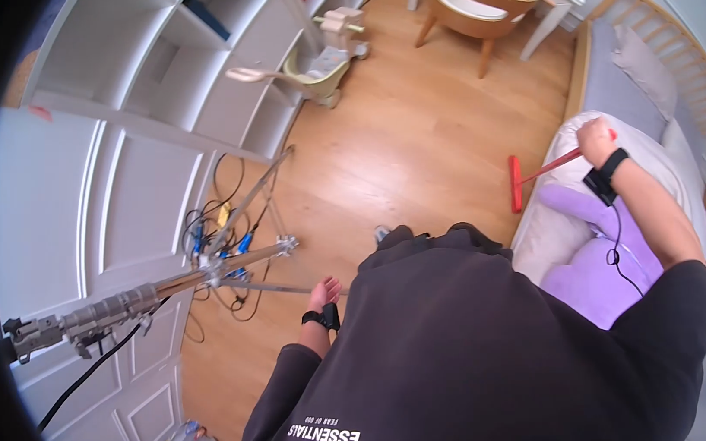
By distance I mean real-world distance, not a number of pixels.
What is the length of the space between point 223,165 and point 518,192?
1795 mm

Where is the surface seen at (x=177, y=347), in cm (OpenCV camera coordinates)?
(-155.0, 105.8, 172.9)

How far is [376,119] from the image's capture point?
1.480 meters

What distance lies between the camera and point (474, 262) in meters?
0.384

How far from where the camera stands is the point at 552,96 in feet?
3.772

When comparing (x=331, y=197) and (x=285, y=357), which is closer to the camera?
(x=285, y=357)

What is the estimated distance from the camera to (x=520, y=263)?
1056mm

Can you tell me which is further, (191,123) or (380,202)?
(380,202)

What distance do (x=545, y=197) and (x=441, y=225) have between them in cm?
58.5

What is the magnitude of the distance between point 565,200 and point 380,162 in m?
1.004

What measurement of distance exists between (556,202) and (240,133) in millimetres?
1469

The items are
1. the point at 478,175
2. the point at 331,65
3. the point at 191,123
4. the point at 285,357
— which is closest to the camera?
the point at 285,357

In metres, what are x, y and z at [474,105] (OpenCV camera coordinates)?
(0.728, -0.723, 1.411)

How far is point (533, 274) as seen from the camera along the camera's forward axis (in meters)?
0.991

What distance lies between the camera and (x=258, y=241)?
154.7cm

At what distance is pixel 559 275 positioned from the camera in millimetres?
880

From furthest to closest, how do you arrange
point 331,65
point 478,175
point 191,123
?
point 478,175, point 331,65, point 191,123

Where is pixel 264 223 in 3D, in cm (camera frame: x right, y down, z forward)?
(-51.6, 1.9, 150.0)

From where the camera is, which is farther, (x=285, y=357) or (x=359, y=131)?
(x=359, y=131)

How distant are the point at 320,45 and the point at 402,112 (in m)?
0.643

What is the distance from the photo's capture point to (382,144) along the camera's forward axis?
1.500 m

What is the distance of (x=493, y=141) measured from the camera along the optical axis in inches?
54.29

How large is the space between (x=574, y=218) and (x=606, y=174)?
0.896 metres
